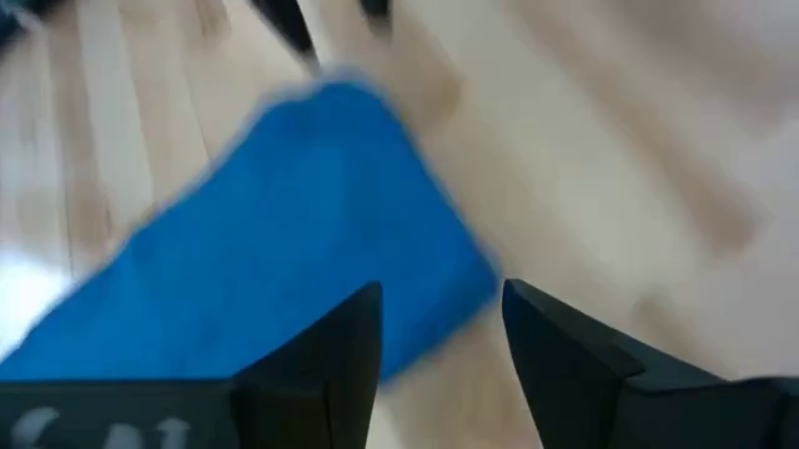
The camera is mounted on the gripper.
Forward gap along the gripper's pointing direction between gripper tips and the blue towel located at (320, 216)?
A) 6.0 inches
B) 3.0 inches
B
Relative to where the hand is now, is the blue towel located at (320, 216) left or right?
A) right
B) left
B
